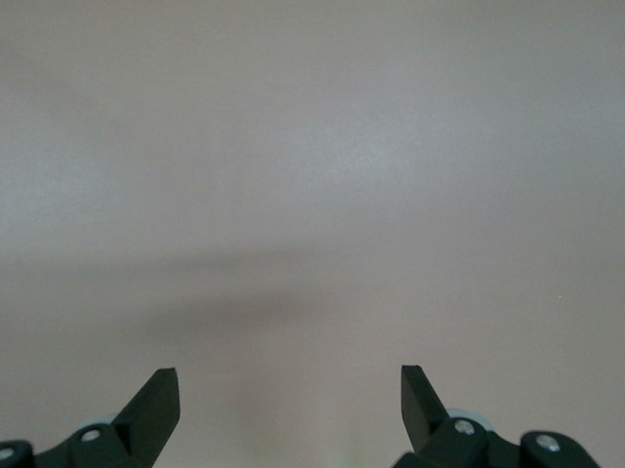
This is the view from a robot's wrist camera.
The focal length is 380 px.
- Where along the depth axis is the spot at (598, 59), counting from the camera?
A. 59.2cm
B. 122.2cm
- A
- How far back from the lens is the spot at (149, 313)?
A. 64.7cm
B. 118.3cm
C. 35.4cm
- A
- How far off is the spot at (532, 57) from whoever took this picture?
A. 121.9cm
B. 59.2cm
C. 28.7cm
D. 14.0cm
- B
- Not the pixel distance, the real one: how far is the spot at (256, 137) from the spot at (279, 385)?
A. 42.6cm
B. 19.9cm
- A
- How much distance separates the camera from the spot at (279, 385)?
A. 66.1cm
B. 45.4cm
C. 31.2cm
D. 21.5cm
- A
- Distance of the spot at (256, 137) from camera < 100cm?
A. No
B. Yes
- B
